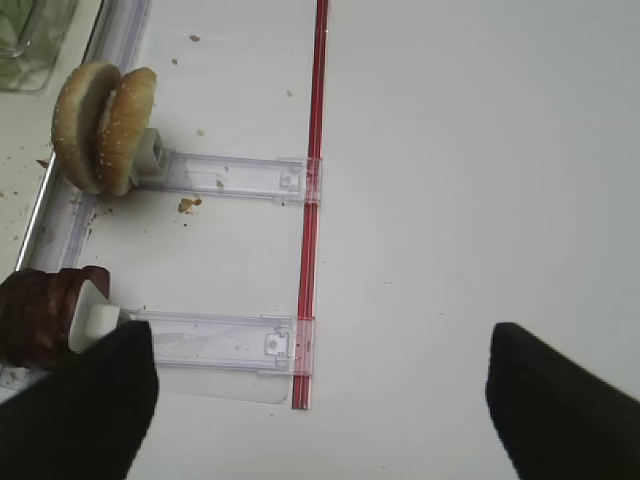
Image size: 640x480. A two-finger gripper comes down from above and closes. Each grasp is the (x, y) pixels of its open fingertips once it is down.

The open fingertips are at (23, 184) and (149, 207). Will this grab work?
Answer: No

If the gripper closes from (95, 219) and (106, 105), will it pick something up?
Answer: No

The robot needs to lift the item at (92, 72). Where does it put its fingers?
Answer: [[48, 121], [175, 134]]

